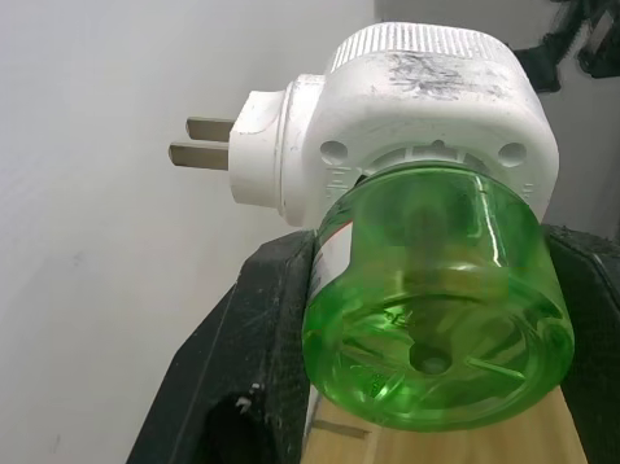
Would a 4.8 cm slot accommodate the small translucent green bottle at (437, 327) widthwise? Yes or no?
Answer:
Yes.
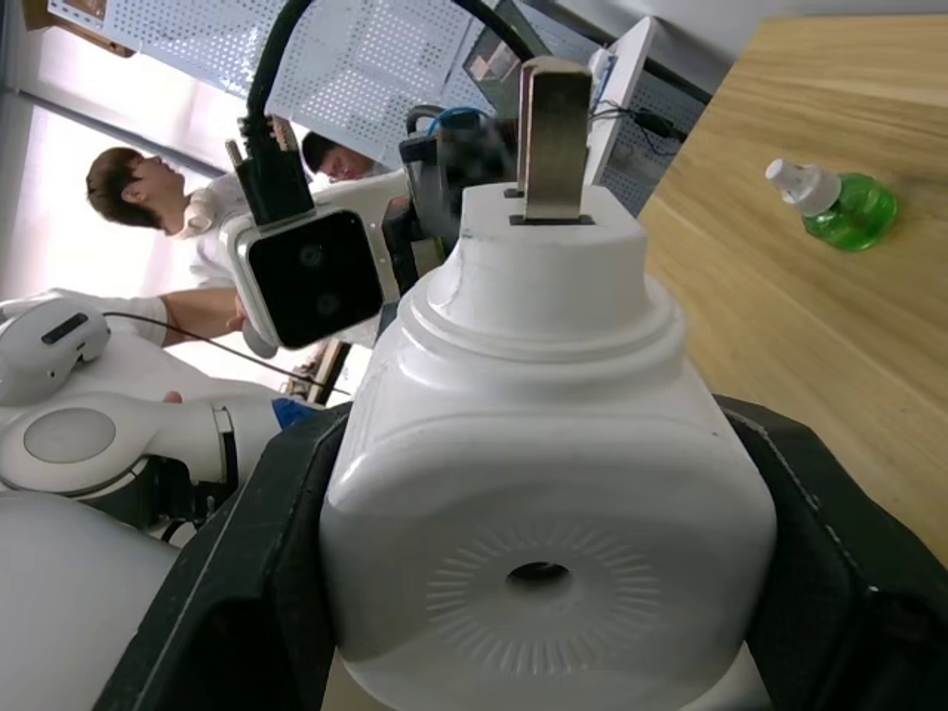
Would a 8 cm slot accommodate the bottle at (848, 208) widthwise? Yes or no?
Answer:
Yes.
